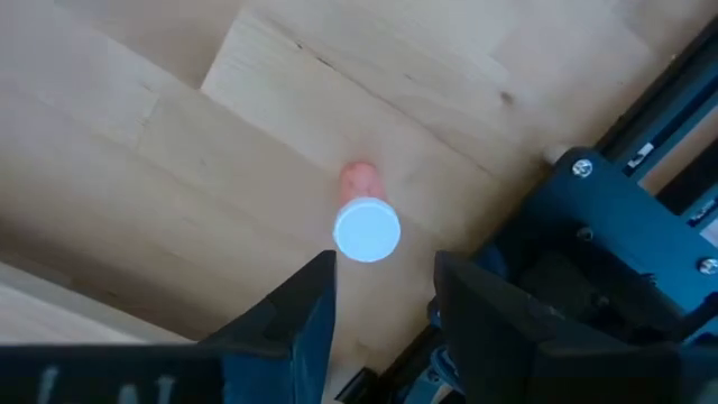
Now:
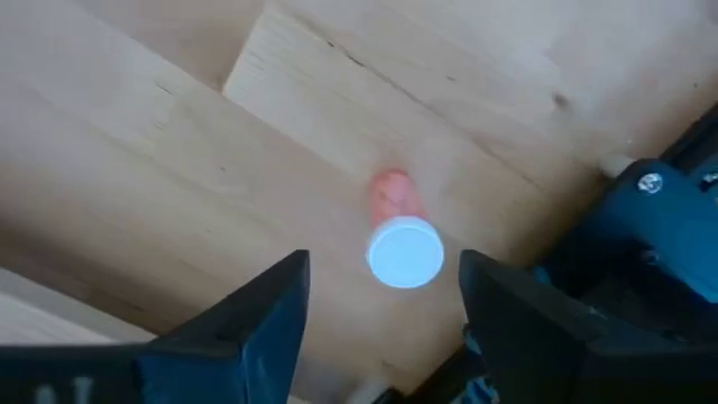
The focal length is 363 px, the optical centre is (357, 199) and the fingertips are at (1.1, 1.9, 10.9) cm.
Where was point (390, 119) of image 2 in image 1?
[357, 115]
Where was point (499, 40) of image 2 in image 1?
[452, 44]
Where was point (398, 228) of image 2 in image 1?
[359, 207]
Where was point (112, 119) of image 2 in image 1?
[100, 118]
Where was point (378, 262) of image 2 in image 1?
[343, 238]
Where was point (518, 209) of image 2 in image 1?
[472, 194]
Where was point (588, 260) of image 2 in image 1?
[533, 238]
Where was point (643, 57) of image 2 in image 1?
[575, 59]
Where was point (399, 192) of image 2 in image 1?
[365, 180]
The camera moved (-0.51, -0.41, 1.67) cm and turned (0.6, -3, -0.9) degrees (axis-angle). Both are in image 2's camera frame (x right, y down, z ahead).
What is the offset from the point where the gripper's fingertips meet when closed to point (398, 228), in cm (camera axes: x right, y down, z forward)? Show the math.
Same point in image 1: (359, 207)
Lens distortion: small
Without the rotation = (359, 207) rotated by (-0.6, 3, 0.9) degrees = (378, 211)
Parallax in x = 378 − 398 = -20 px
Pixels from centre = 378 − 357 = 21 px
Depth = (focal length × move right − pixels from centre × move ahead) / parallax = (363 × (-0.51) − 21 × 1.67) / (-20) = (-185.13 − 35.07) / (-20) = -220.2 / (-20) = 11.0 cm
Right of the camera = (x − centre x) × depth / focal length = (398 − 357) × 11.0 / 363 = 1.2 cm
Down from the camera = (y − centre y) × depth / focal length = (228 − 199) × 11.0 / 363 = 0.9 cm
From the fingertips = (right, down, depth) − fingertips = (1.2, 0.9, 11.0) − (1.1, 1.9, 10.9) = (0.1, -1.0, 0.1) cm
Between the fingers? yes
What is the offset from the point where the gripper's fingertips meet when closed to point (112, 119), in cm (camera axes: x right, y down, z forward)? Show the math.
Same point in image 1: (100, 118)
Lens distortion: small, but the point shifts too little to triangulate reliably
Depth ≈ 16.3 cm
Right of the camera = (x − centre x) × depth / focal length = (112 − 357) × 16.3 / 363 = -11.0 cm
Down from the camera = (y − centre y) × depth / focal length = (119 − 199) × 16.3 / 363 = -3.6 cm
From the fingertips = (right, down, depth) − fingertips = (-11.0, -3.6, 16.3) − (1.1, 1.9, 10.9) = (-12.1, -5.5, 5.4) cm
Between the fingers? no
